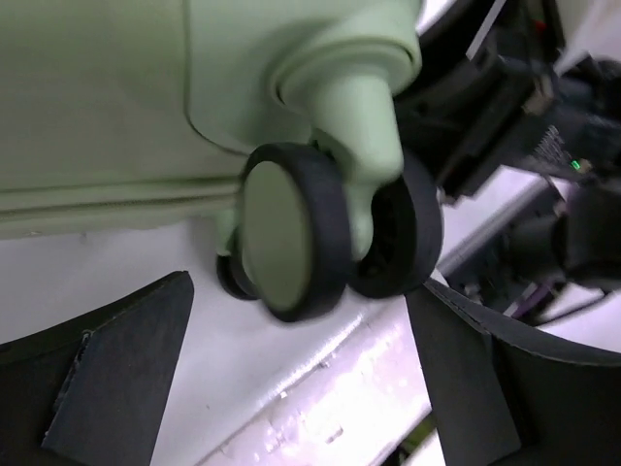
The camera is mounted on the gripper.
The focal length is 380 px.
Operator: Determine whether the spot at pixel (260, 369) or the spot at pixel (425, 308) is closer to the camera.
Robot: the spot at pixel (425, 308)
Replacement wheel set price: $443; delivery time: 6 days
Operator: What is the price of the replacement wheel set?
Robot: The replacement wheel set costs $443.
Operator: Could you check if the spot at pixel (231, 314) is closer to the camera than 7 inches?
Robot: no
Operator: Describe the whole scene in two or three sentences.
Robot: A smooth, pale object with wheels is seen close up above a white surface. Two dark gripper fingers reach in from the bottom corners, one on each side. Blurry black equipment and a cable are in the background on the right.
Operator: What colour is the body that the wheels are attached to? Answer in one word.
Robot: Green
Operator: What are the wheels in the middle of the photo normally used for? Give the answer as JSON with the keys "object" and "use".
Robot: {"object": "wheels", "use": "rolling the item they are fixed to along the ground"}
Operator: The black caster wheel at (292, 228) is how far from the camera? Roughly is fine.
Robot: about 4 inches
